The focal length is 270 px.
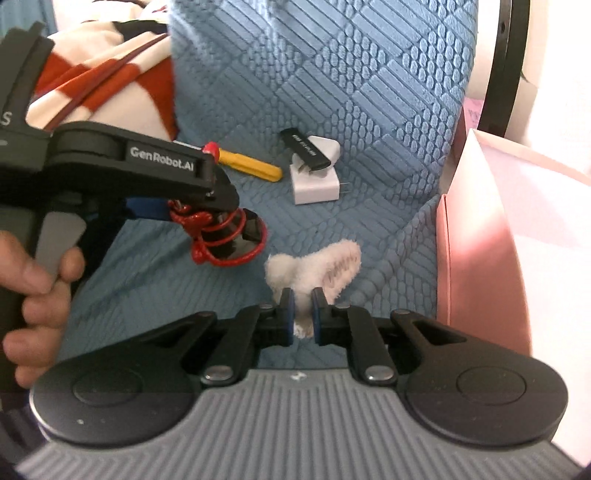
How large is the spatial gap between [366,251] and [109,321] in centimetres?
27.6

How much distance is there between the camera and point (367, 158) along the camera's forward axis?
31.9 centimetres

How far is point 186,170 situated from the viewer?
0.149m

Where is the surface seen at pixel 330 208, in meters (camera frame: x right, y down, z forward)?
(0.035, -0.029, 0.324)

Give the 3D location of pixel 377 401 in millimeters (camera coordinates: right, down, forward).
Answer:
(16, 35, 47)

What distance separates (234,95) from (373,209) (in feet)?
0.762

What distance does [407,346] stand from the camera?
6.9 centimetres

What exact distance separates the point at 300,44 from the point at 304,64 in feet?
0.084

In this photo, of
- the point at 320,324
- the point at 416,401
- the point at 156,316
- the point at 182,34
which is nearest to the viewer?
the point at 416,401

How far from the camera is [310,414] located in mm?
45

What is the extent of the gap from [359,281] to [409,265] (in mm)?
58

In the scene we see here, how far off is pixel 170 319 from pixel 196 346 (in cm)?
18.6

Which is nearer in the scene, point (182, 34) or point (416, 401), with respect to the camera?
point (416, 401)

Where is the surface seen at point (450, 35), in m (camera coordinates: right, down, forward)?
(0.145, -0.191, 0.183)

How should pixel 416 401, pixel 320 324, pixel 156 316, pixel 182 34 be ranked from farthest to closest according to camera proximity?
pixel 182 34, pixel 156 316, pixel 320 324, pixel 416 401

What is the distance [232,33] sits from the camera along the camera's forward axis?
26.4 cm

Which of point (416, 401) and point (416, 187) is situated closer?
point (416, 401)

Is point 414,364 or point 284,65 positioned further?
point 284,65

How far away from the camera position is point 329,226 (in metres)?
0.303

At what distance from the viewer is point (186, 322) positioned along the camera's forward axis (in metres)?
0.082

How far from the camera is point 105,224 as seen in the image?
29.8 centimetres

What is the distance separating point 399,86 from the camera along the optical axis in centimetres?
24.6

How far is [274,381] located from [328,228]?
0.252 m
